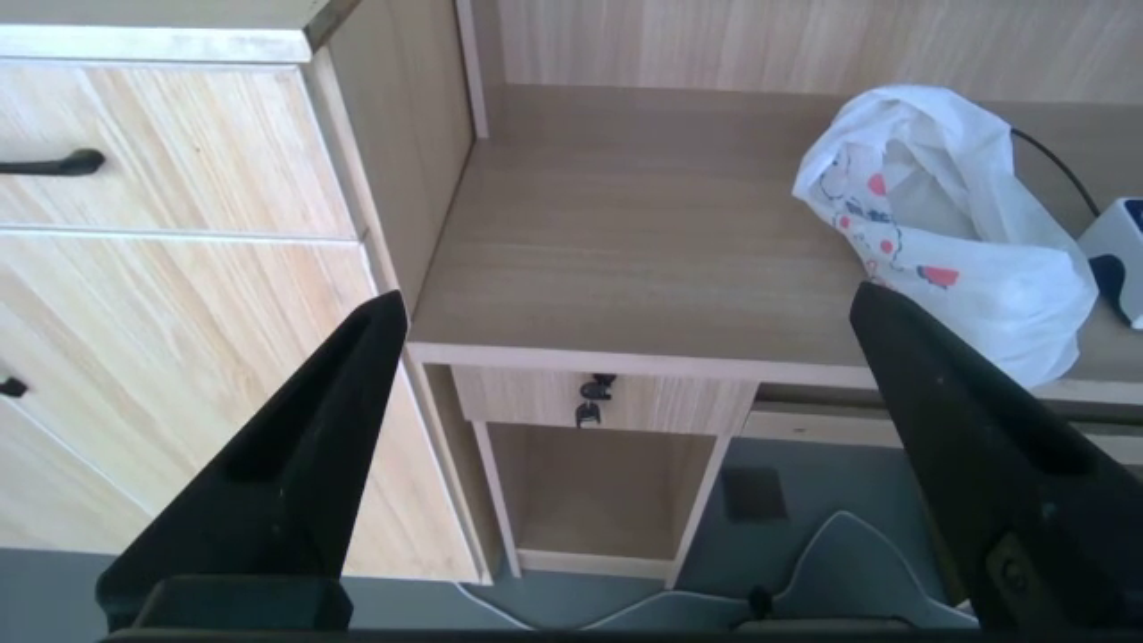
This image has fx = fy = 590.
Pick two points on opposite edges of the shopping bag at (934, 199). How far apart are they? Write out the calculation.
Physical size ≈ 26.2 cm
Opposite edges: (828, 126), (1092, 307)
Apparent size = sqrt((1092 - 828)^2 + (307 - 126)^2) = 320 px
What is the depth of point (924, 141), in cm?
61.7
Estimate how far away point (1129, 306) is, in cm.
50.2
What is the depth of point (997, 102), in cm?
72.9
